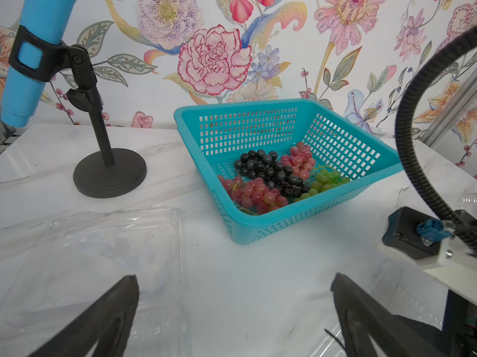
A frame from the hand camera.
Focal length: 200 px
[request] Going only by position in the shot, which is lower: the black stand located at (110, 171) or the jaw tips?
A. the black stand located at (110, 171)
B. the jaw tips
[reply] B
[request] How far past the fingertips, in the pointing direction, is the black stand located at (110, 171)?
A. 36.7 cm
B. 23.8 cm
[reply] B
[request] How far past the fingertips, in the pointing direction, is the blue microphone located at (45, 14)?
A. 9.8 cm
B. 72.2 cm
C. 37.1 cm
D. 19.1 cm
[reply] D
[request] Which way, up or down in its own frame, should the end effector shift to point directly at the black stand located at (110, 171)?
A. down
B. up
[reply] A
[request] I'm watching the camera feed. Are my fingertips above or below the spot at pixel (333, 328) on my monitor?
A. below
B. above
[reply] B
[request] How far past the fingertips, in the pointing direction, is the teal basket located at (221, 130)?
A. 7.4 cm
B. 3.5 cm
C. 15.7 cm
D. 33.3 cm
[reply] D
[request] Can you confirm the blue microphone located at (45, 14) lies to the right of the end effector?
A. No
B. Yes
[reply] A
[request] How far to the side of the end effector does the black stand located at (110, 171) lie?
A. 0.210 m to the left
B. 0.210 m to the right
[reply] A
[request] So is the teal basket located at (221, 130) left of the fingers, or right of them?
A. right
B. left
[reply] B
